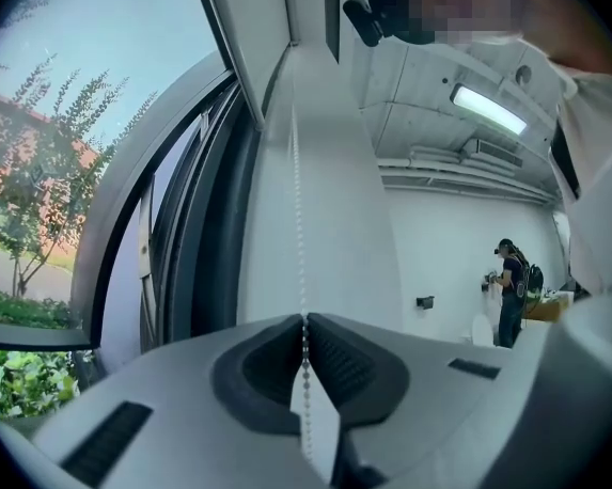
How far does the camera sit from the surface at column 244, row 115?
27.5 cm
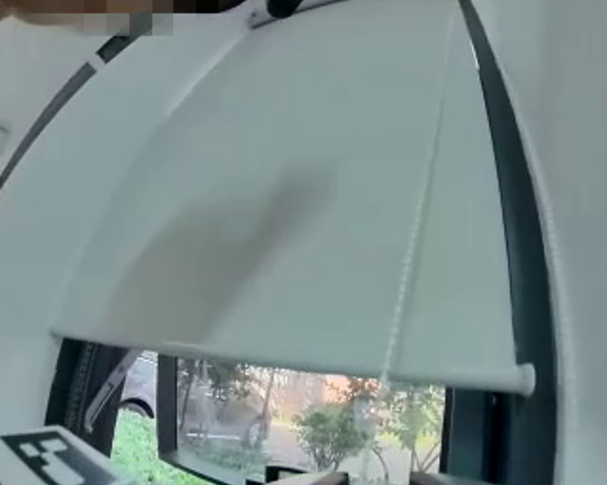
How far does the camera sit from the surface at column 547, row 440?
12.0 cm
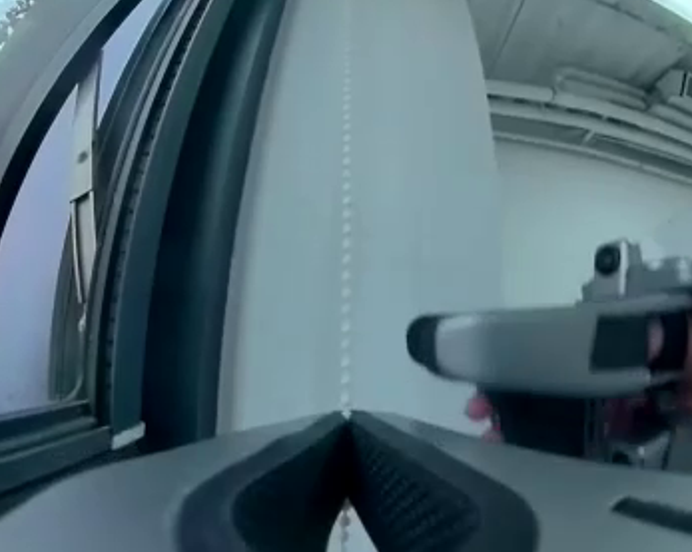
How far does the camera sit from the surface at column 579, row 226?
185.7 cm
